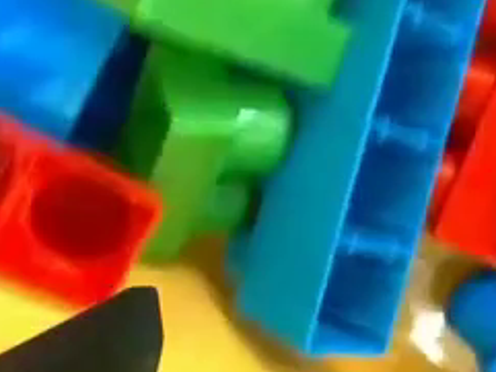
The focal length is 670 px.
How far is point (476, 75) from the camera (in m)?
0.205
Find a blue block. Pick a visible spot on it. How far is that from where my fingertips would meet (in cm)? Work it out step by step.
Where the fingertips would meet: pixel (405, 312), depth ≈ 10.9 cm
Blue block: pixel (324, 251), depth ≈ 17.8 cm
Forward = object depth - fingertip depth = 17.8 - 10.9 = 6.9 cm
Right of the fingertips ≈ -1.5 cm
Down from the fingertips ≈ -0.4 cm
Straight-line distance = √(forward² + right² + down²) = √(6.9² + (-1.5)² + (-0.4)²) = 7.1 cm
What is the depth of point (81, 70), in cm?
17.1
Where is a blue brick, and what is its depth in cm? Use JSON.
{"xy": [19, 40], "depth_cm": 17.0}
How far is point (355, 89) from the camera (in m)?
0.177
